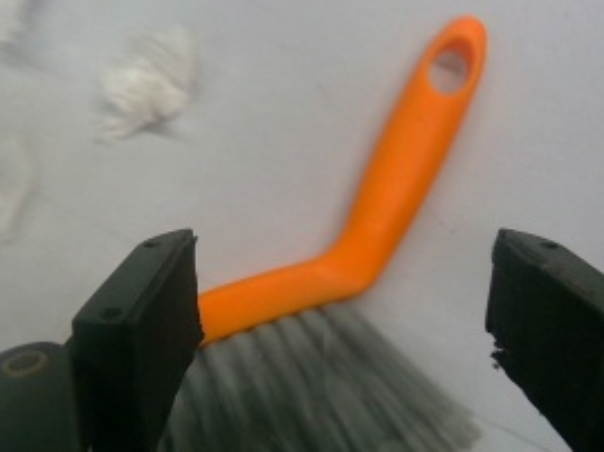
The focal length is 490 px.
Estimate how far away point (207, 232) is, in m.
0.179
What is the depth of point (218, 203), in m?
0.181
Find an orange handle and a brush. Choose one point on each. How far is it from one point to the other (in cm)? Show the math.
Orange handle: at (319, 282), depth: about 15.6 cm
Brush: at (308, 419), depth: about 15.2 cm
Offset in the image plane: about 4.2 cm
Depth offset = 15.6 - 15.2 = 0.4 cm
Distance = sqrt(offset in the image plane^2 + depth offset^2) = sqrt(4.2^2 + 0.4^2) = 4.2 cm
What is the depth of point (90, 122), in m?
0.187
